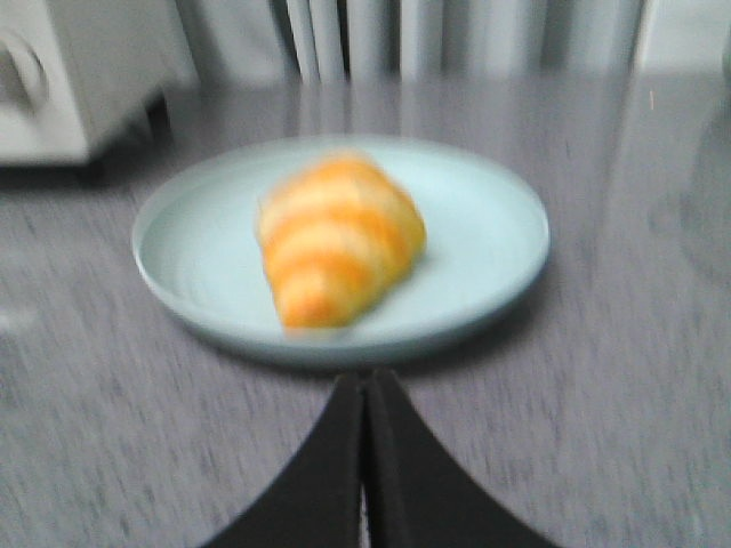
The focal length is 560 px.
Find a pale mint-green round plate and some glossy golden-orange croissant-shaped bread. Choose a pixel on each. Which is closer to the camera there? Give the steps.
Pale mint-green round plate: at (194, 240), depth ≈ 30.5 cm
Glossy golden-orange croissant-shaped bread: at (340, 234), depth ≈ 24.5 cm
Depths: 24.5 < 30.5
Closer: glossy golden-orange croissant-shaped bread
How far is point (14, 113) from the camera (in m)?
0.33
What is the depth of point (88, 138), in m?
0.35
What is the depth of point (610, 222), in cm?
33.5
